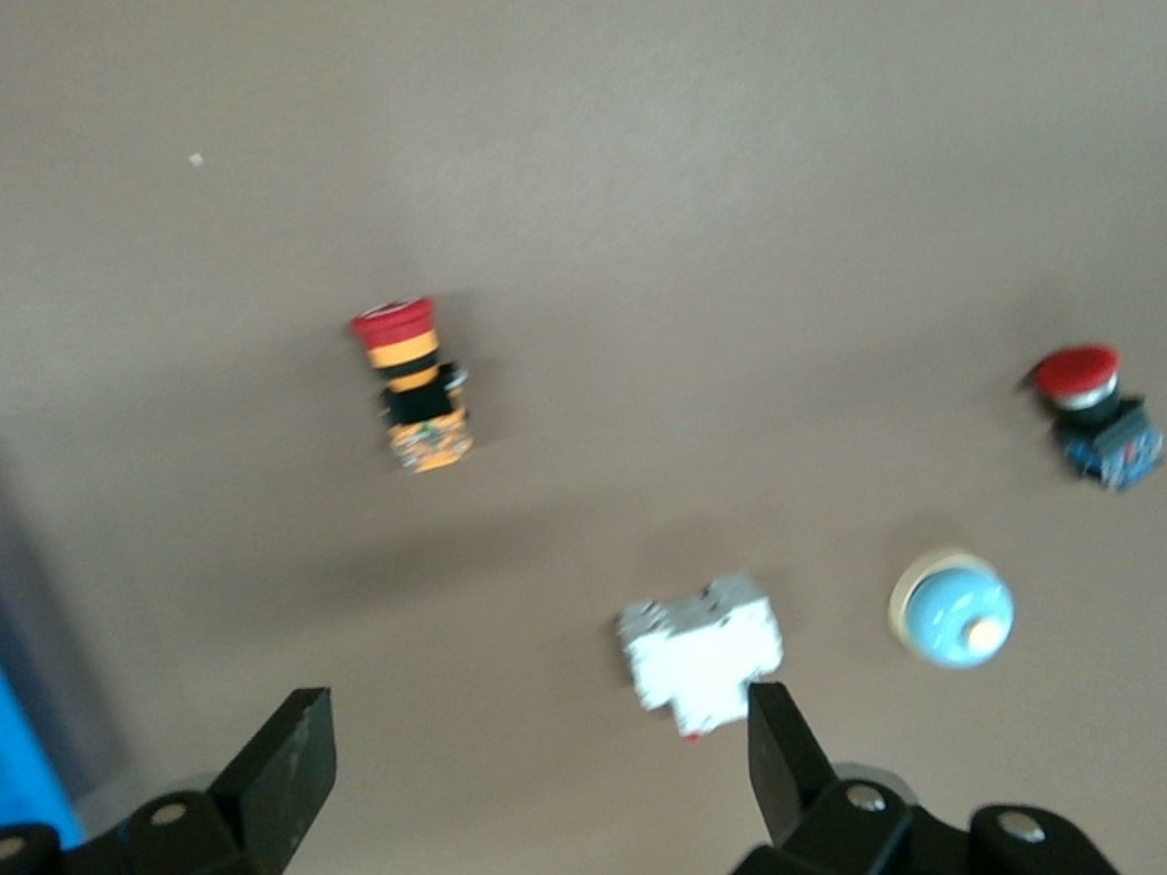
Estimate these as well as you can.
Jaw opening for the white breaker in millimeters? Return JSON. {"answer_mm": 82}
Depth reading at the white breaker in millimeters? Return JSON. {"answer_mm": 370}
